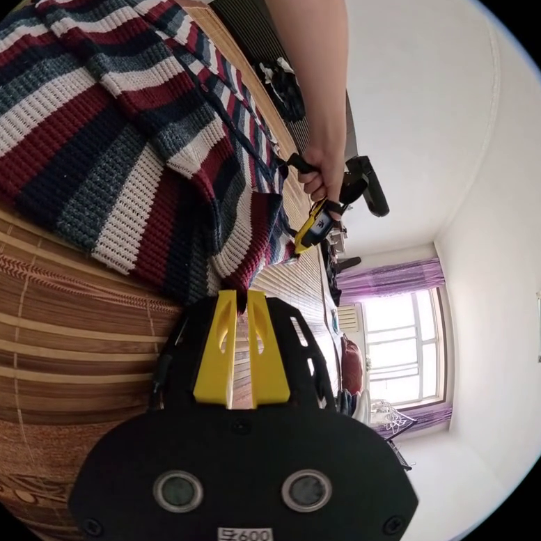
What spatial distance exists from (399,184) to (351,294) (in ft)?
7.010

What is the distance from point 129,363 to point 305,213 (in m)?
0.755

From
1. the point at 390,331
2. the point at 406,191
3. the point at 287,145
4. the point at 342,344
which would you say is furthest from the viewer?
the point at 390,331

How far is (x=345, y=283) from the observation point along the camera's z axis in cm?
365.2

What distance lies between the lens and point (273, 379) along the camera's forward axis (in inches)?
2.56

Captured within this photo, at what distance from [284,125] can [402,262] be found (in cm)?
350.9

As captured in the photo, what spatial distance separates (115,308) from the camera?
74mm

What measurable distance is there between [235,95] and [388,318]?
3975mm

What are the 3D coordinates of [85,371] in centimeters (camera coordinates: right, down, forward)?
(-7.7, 4.4, 5.3)

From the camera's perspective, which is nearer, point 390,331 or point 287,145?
point 287,145

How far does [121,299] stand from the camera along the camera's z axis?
78mm

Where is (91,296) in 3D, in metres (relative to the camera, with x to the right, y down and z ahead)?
(-0.079, 0.012, 0.064)

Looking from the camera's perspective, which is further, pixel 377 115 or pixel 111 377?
pixel 377 115

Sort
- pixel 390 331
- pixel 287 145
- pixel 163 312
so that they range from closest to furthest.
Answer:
pixel 163 312
pixel 287 145
pixel 390 331

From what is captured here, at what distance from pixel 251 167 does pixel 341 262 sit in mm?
3740

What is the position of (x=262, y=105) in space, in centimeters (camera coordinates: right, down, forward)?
(-0.9, -60.5, 57.8)

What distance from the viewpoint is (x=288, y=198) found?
537 mm

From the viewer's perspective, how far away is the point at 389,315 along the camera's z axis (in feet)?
10.895

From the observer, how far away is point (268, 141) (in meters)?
0.472

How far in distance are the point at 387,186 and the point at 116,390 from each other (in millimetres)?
2740

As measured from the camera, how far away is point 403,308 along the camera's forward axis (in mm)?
3250

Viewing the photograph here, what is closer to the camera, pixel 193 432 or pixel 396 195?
pixel 193 432

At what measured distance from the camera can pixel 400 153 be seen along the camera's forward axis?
1626 millimetres
